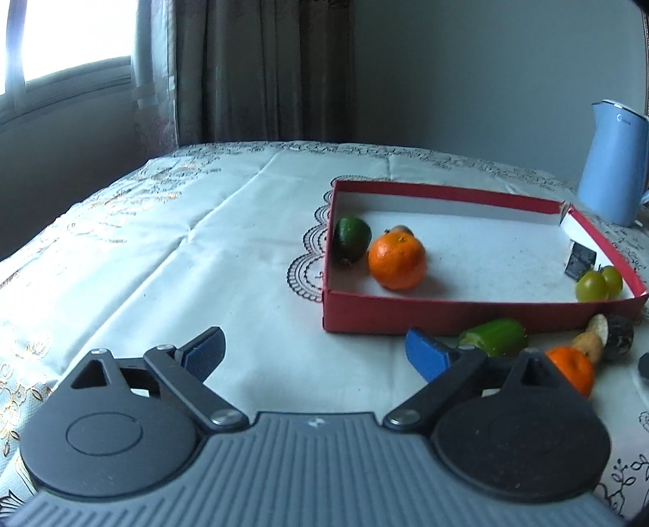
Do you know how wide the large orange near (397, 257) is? 41 mm.
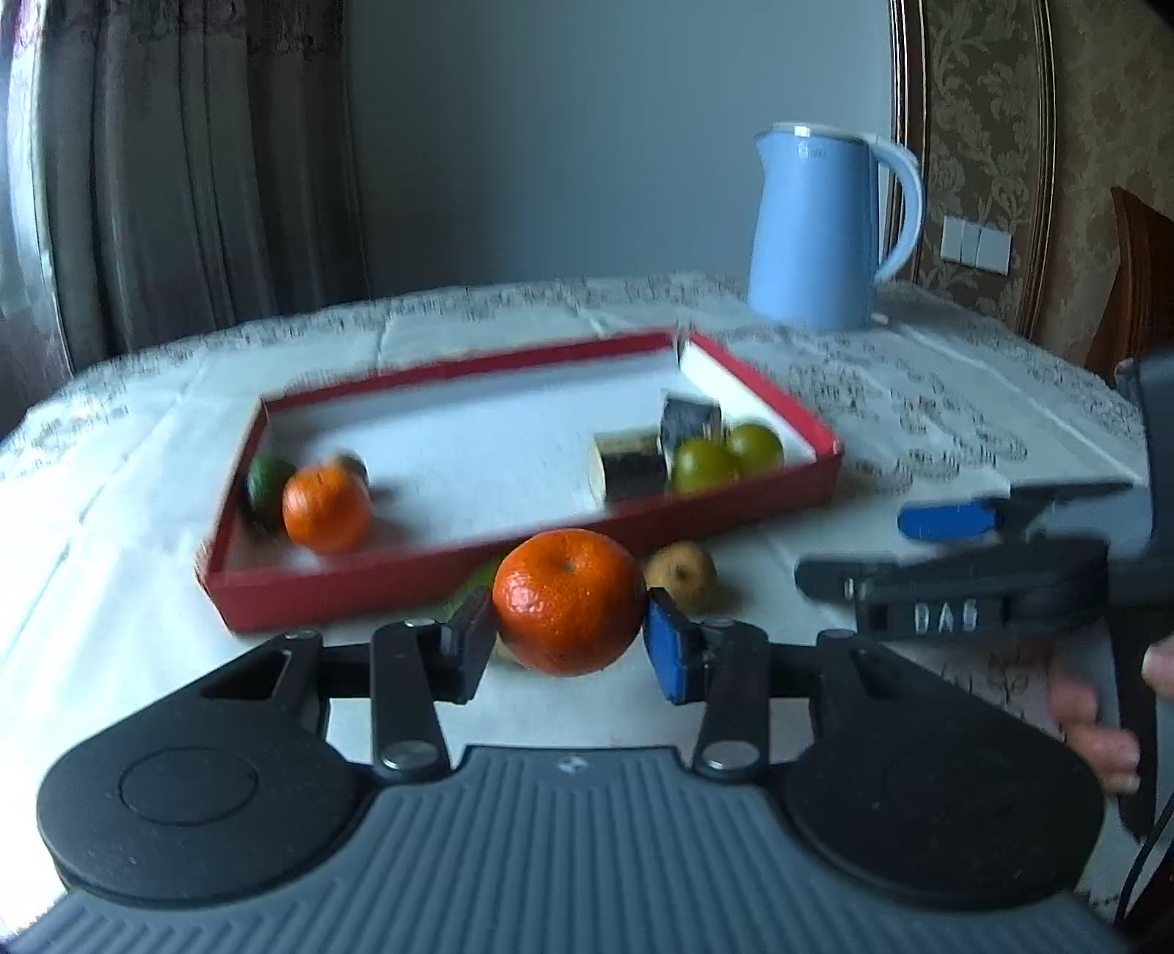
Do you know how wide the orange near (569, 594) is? 37 mm.
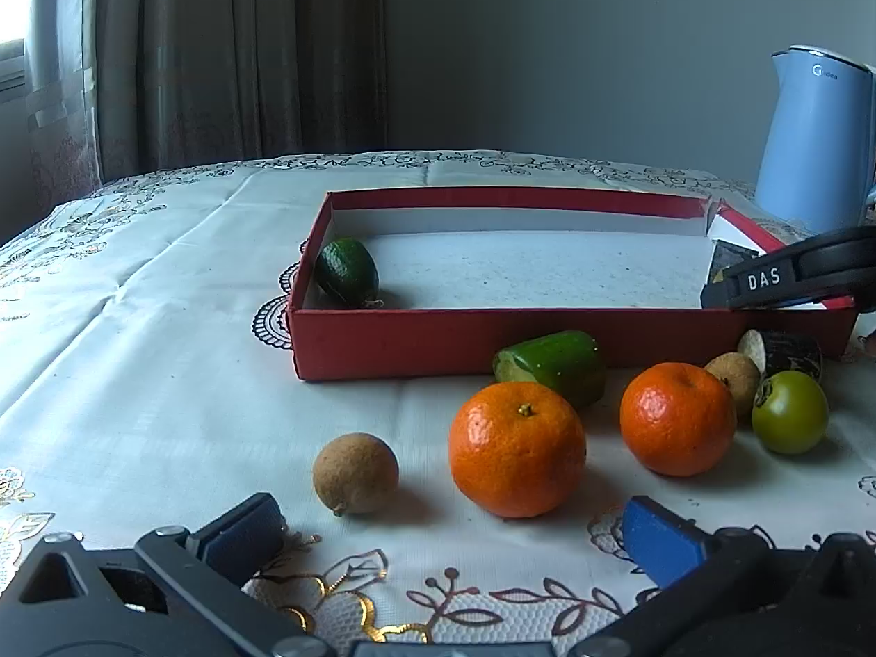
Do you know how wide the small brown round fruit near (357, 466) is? 26 mm.
